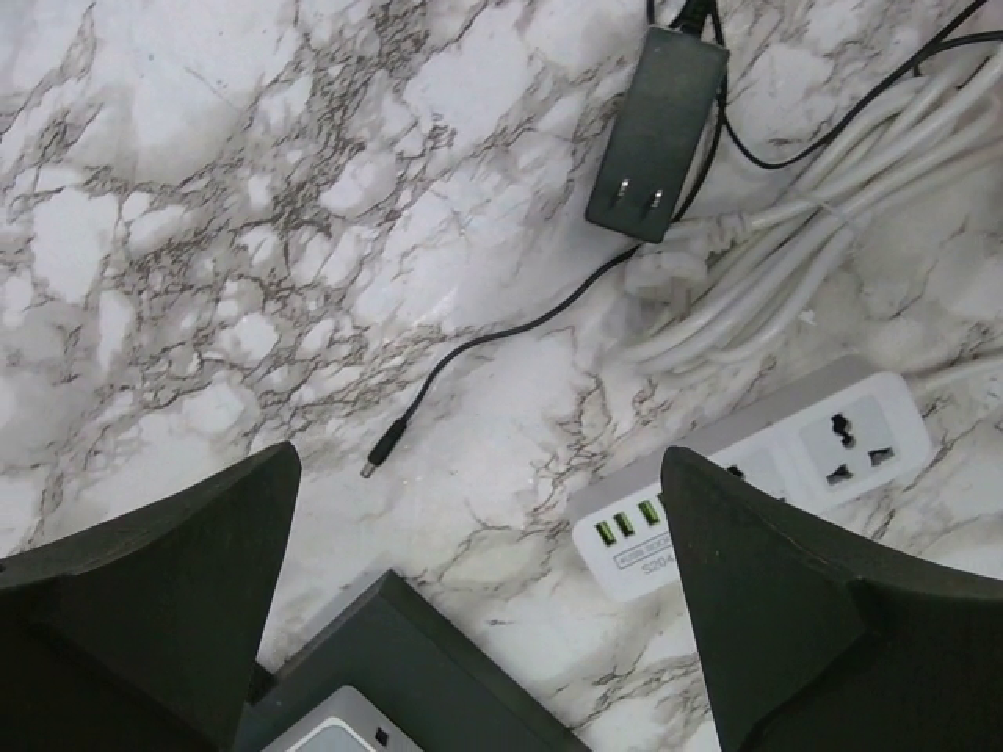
### Can the hand, opened 64 millimetres, get around the black adapter plug seen at column 652, row 144?
Yes

### how long the black adapter plug seen at column 652, row 144 in real life
[mm]
73

### How far is the white power strip seen at column 840, row 431 from me, looking through this camera in mm?
266

